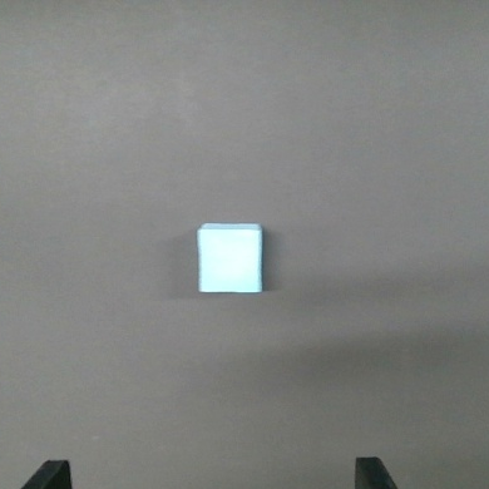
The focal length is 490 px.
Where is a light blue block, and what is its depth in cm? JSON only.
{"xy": [230, 247], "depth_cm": 45.9}
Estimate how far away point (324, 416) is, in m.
0.579
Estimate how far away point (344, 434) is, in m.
0.585
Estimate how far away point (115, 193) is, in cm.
51.2
